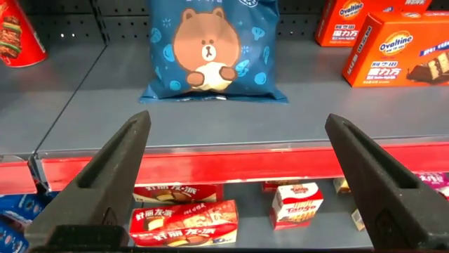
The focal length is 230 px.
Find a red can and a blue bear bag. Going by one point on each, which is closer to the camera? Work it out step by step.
Red can: pixel (22, 50), depth ≈ 38.6 cm
Blue bear bag: pixel (212, 35), depth ≈ 29.4 cm
Compare the depths: 29.4 < 38.6
Closer to the camera: blue bear bag
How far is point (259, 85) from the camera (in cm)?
32.3
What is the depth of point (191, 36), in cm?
29.1
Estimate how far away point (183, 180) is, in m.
0.29
